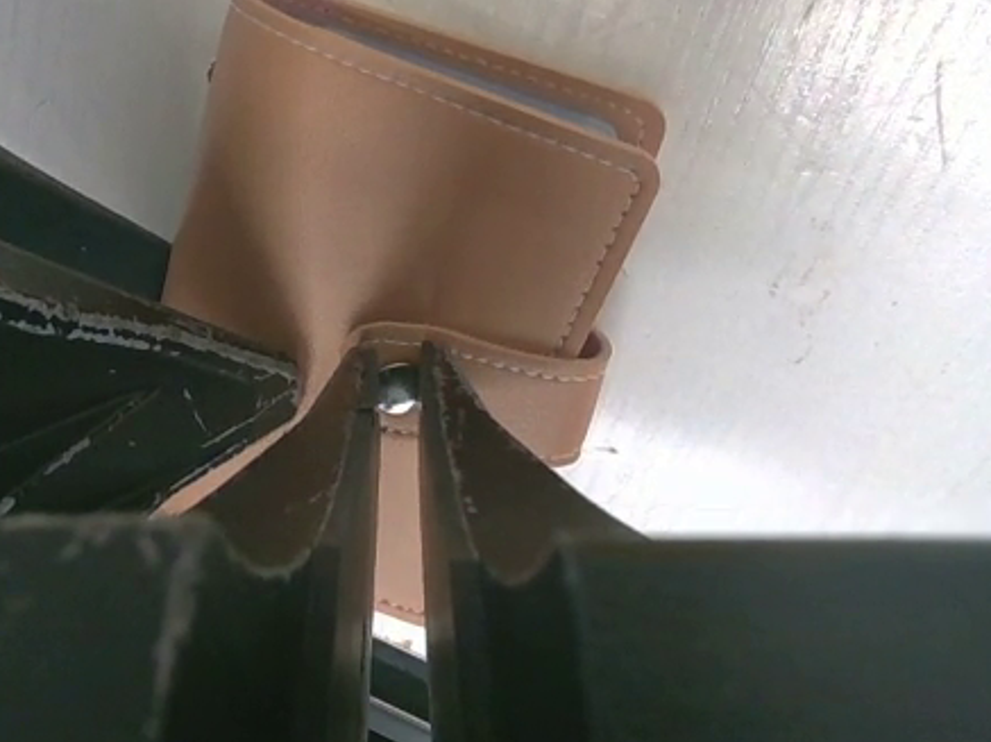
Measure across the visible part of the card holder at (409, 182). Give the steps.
Real span ≈ 7.3 cm
Edge pixels: (198, 168), (608, 285)
Span in the image = sqrt((608 - 198)^2 + (285 - 168)^2) = 426 px
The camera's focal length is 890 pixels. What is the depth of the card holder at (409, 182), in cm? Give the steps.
Depth = focal length * real span / span in the image = 890 * 7.3 / 426 = 15.3 cm
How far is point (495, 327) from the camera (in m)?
0.149
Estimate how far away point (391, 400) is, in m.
0.158
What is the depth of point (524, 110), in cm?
13.6
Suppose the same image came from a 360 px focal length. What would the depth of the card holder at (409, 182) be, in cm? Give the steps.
Depth = focal length * real span / span in the image = 360 * 7.3 / 426 = 6.2 cm
